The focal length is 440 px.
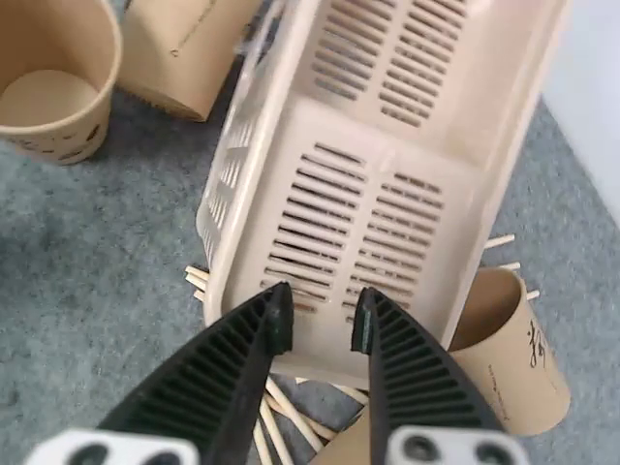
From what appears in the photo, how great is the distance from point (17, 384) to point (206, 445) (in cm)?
20.7

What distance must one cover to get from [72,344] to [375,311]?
0.622ft

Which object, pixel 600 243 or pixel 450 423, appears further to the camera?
pixel 600 243

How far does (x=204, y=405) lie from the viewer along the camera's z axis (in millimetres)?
87

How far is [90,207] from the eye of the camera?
239 mm

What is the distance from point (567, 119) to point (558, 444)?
0.762 feet

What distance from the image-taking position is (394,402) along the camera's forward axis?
0.290 ft

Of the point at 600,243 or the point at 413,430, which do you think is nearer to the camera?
the point at 413,430

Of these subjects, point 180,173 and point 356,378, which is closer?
point 356,378

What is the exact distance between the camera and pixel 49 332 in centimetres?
23.5

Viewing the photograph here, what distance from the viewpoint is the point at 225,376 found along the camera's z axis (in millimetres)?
95

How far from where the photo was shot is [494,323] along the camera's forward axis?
27.8cm

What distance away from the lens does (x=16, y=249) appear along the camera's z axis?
0.756ft

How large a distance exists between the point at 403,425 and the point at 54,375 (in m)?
0.220

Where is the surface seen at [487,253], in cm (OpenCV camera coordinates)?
(12.2, 1.6, 29.8)

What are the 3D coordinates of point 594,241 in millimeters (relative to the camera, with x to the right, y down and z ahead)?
(209, 9, 320)

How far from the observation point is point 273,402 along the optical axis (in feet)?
0.858
